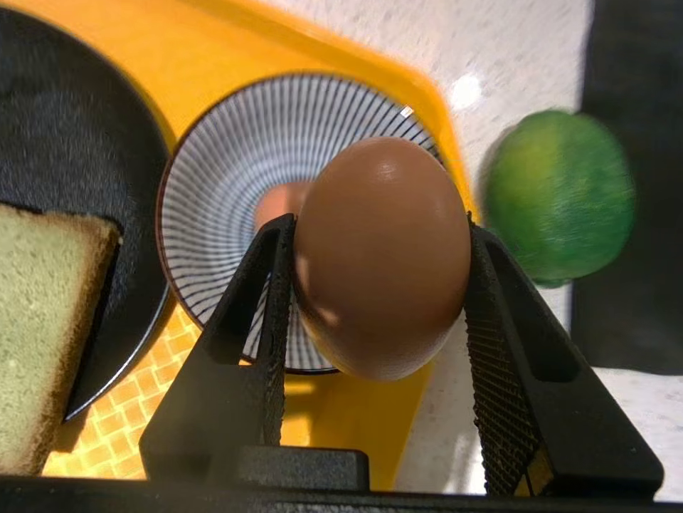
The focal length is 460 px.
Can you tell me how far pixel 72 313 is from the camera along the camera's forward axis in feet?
0.595

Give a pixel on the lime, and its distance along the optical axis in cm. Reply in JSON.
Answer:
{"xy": [558, 193], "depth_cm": 20.8}

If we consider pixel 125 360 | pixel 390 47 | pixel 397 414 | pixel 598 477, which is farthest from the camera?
pixel 390 47

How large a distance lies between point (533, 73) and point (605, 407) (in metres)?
0.255

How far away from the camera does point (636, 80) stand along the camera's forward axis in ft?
0.956

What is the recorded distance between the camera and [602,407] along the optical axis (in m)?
0.073

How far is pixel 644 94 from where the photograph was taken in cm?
29.1

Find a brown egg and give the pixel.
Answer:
(381, 256)

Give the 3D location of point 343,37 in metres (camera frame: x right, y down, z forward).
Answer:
(0.000, -0.114, 0.237)

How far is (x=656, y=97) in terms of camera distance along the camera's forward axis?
0.958ft

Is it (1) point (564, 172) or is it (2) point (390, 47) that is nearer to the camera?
(1) point (564, 172)

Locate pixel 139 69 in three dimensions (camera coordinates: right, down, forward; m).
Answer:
(-0.100, -0.092, 0.221)

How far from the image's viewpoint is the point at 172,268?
0.532ft

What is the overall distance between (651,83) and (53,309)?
1.178ft

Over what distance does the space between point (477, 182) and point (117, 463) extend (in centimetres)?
22.8

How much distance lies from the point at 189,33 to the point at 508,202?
0.594ft

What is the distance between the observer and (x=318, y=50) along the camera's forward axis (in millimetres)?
238

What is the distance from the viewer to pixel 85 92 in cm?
20.7
